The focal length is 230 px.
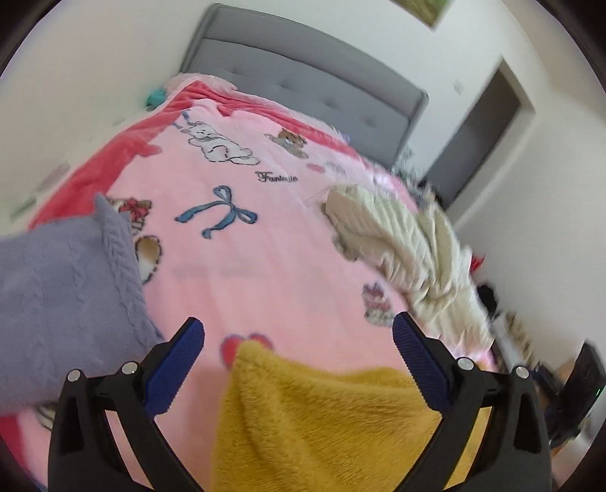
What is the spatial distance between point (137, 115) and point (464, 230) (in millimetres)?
3064

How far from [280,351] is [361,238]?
1.159 feet

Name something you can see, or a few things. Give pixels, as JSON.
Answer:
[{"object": "lilac knit garment", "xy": [64, 272]}]

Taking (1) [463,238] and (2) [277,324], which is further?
(1) [463,238]

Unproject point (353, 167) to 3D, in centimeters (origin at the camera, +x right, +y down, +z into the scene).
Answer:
(25.0, -40.8, 100.8)

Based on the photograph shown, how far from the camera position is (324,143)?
3.405ft

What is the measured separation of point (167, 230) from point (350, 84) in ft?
4.627

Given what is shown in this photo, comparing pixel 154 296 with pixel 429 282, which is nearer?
pixel 154 296

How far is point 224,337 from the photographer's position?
288 mm

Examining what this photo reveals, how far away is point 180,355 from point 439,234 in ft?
2.088

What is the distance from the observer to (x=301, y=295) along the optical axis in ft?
1.317

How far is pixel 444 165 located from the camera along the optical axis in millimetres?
2150

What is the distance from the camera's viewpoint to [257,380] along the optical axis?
0.175 m

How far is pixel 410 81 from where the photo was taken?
120.4 centimetres

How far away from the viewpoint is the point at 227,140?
0.691m

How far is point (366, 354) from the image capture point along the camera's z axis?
0.372 metres

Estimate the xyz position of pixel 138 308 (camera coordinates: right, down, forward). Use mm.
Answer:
(-171, 57, 198)

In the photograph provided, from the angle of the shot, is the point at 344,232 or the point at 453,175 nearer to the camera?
the point at 344,232
